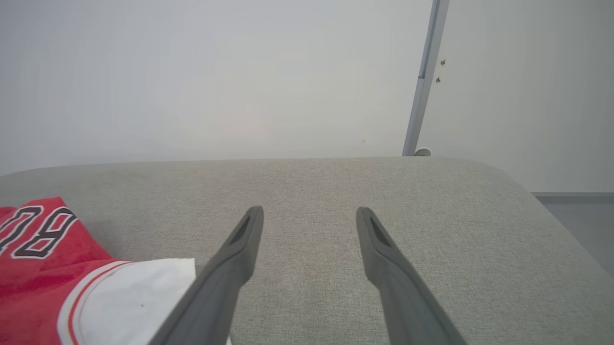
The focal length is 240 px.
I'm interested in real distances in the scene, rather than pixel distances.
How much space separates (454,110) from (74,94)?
35.94 inches

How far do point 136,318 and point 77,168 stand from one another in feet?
1.53

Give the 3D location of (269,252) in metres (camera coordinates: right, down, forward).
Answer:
(-0.041, 0.090, 0.266)

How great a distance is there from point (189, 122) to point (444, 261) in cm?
57.1

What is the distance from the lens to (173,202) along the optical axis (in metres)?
0.34

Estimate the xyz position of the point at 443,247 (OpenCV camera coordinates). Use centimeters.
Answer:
(15.0, 8.4, 26.2)

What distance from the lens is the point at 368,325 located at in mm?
203

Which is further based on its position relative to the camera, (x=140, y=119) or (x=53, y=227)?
(x=140, y=119)

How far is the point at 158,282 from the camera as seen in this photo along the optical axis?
0.20 meters

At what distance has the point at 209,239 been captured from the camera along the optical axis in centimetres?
28.3

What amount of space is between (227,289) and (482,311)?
0.787ft

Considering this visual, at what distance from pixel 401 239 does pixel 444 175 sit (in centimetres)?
17.1

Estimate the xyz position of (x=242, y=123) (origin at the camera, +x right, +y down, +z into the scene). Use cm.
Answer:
(-15.3, -11.2, 56.7)

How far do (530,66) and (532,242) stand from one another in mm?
493

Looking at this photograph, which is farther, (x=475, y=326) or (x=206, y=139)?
(x=206, y=139)

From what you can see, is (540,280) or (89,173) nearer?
(540,280)

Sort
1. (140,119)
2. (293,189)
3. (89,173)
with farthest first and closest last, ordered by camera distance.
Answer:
(140,119) → (89,173) → (293,189)

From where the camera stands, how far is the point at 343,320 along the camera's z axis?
20.7cm

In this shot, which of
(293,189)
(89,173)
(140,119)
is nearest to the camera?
(293,189)

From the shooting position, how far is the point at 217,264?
0.252 ft

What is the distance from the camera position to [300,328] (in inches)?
8.05

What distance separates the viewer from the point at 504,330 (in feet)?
0.64

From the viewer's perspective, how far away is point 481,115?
23.67 inches
